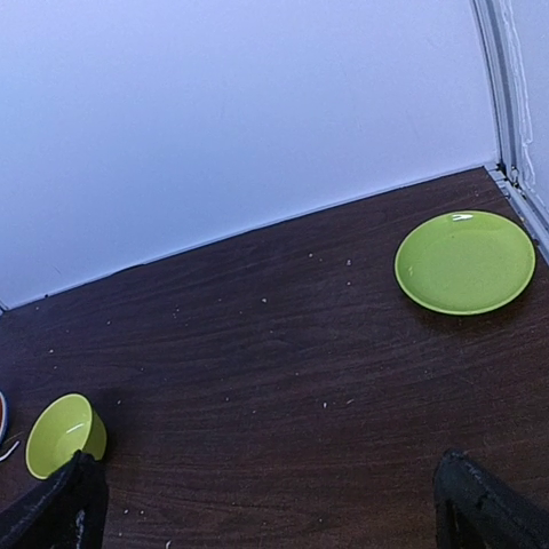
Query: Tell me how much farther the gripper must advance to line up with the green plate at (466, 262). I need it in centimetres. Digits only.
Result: 27.2
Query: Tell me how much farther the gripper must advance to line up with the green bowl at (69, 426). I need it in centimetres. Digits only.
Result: 24.4
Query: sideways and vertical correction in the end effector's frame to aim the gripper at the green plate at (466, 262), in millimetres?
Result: 206 right, 48 down
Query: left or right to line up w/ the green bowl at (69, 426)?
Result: left
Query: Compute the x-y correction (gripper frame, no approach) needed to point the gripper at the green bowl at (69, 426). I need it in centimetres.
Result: 24.4 left, 25.7 down
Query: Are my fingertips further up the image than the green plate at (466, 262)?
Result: no
